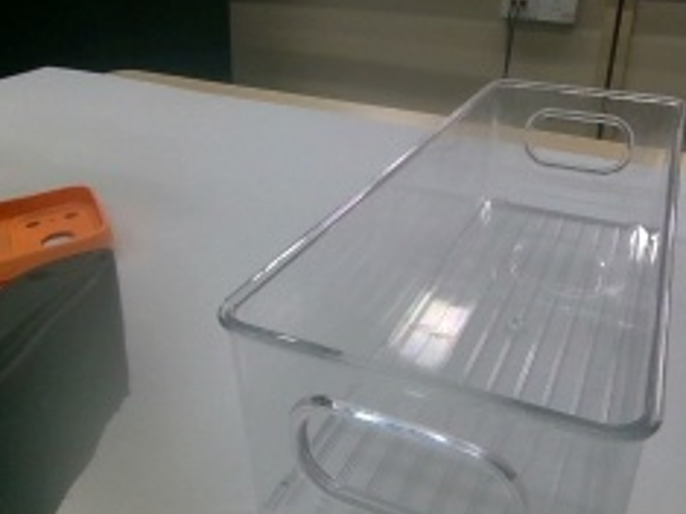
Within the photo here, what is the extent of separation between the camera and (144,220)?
36.7 cm

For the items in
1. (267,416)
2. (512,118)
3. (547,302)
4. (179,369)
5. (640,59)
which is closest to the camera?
(267,416)

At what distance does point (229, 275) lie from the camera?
1.021 feet

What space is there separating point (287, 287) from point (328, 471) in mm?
50

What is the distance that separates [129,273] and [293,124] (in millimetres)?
234

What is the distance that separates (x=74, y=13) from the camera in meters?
1.450

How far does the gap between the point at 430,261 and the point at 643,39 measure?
1.325m

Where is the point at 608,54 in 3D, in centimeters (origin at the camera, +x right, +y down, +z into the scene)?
(61.0, -46.6, 140.4)

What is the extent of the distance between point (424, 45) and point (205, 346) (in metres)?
1.455

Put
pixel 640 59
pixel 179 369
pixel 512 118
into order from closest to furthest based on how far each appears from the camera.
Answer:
pixel 179 369 < pixel 512 118 < pixel 640 59

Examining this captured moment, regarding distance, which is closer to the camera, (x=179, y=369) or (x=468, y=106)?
(x=179, y=369)

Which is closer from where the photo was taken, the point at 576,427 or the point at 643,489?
the point at 576,427

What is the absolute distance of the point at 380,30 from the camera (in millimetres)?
1613

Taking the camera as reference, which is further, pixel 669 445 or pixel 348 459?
pixel 669 445

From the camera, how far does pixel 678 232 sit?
0.335m

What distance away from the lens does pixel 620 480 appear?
0.122 meters

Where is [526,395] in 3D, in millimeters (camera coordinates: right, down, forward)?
(68, 51, 232)

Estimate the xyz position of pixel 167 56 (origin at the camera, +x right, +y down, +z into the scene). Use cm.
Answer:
(-42.2, -48.5, 153.2)

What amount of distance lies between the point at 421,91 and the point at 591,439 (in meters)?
1.596

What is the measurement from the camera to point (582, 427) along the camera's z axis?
0.118m

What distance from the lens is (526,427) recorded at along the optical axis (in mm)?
125

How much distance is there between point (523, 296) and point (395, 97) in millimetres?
1466

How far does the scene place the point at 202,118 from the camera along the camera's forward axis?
0.528m
